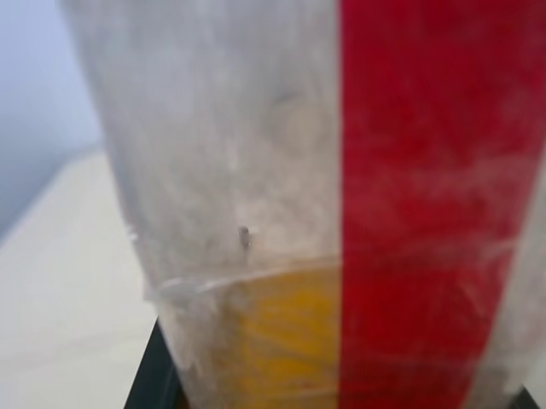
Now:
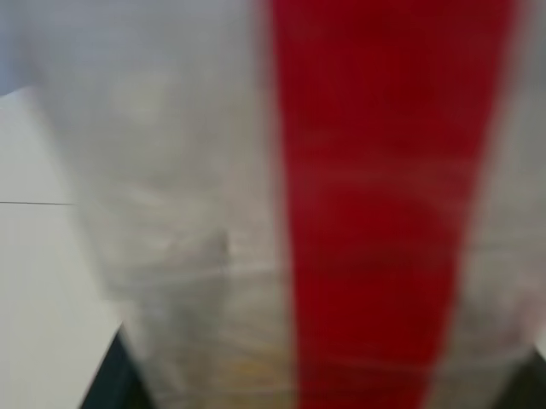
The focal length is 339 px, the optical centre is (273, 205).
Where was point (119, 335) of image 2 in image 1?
on the gripper
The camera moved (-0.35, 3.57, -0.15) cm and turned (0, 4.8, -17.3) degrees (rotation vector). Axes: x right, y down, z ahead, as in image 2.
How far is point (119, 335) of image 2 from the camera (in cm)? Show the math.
Same point in image 1: it moves with the camera, so can't triangulate
Estimated depth ≈ 6.9 cm
